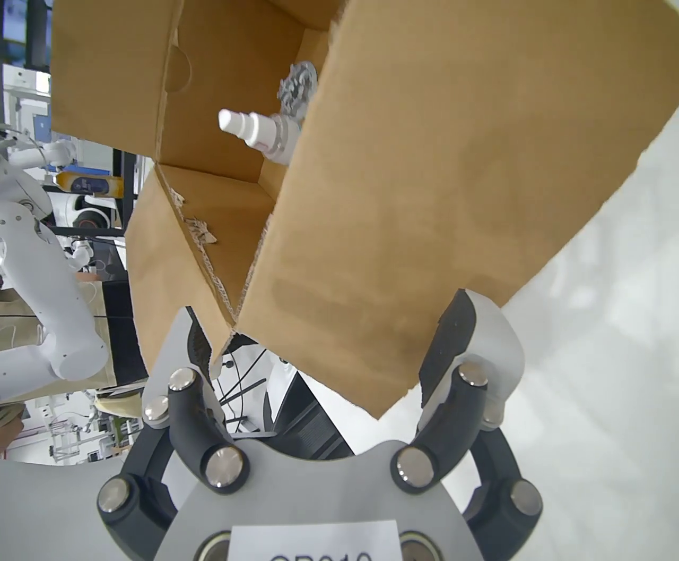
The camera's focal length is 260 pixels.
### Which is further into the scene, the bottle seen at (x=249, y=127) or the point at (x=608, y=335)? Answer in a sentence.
Seen from the camera, of the bottle seen at (x=249, y=127) and the point at (x=608, y=335) the further one is the bottle seen at (x=249, y=127).

